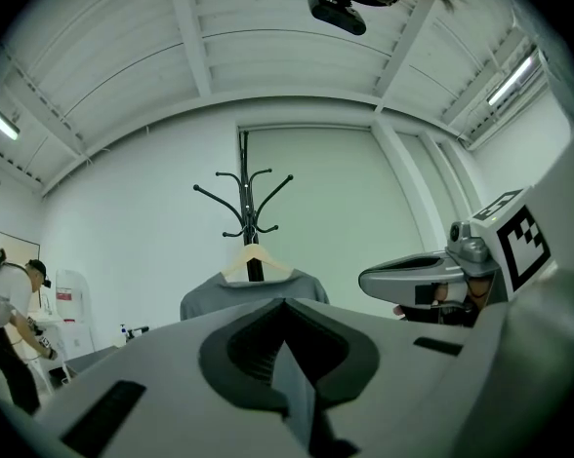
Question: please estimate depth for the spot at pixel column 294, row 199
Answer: 1.18 m

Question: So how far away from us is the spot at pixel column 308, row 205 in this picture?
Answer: 1.18 m

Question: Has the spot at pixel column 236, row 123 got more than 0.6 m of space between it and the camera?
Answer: yes

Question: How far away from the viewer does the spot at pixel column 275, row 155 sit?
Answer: 1.29 m

